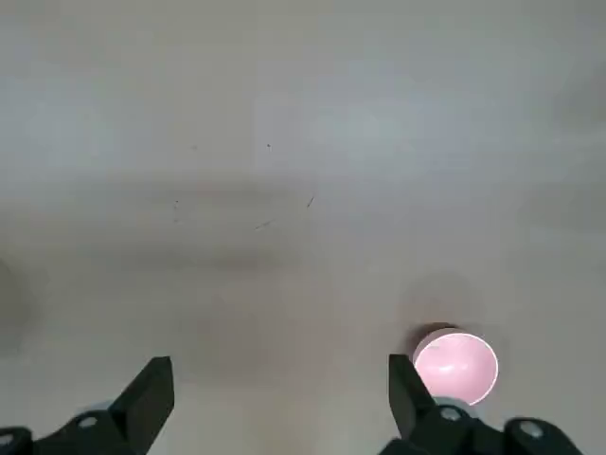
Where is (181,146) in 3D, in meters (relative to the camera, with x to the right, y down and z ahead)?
(-0.174, -0.117, 0.518)

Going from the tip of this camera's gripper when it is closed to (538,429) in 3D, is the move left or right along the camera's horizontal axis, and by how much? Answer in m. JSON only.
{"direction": "right", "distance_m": 0.065}

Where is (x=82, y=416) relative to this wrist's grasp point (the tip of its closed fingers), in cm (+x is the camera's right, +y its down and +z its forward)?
(-5.0, -0.5, -5.9)

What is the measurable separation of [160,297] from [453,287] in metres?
0.446

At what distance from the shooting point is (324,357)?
578mm

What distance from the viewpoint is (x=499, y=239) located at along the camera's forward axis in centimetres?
53.6

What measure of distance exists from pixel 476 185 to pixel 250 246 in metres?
0.339

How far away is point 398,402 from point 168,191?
0.480 metres

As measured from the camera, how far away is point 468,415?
0.314 ft

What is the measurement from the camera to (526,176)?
0.518 m

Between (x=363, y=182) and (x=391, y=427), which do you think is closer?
(x=363, y=182)

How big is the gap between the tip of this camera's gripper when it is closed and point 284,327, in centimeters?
42.5

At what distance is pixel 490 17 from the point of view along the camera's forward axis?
18.84 inches

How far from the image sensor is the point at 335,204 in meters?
0.530

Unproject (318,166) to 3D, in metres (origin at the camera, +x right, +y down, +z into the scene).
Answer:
(0.020, -0.089, 0.520)

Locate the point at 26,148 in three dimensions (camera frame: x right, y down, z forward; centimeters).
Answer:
(-39.8, -11.6, 52.2)

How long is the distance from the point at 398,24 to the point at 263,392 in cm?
58.0

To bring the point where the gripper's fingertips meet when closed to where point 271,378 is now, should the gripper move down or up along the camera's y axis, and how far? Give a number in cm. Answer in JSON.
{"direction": "down", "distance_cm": 18.5}

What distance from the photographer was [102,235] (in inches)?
21.45

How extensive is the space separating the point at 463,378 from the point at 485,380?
3.1cm

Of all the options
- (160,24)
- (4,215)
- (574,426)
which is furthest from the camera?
(574,426)

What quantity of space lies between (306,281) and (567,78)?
45.6 centimetres

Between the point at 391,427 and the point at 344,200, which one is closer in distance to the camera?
the point at 344,200

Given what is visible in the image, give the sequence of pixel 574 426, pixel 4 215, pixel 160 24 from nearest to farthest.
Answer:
1. pixel 160 24
2. pixel 4 215
3. pixel 574 426

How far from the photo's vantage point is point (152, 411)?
0.120m

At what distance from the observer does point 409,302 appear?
0.558 m

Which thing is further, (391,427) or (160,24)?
(391,427)
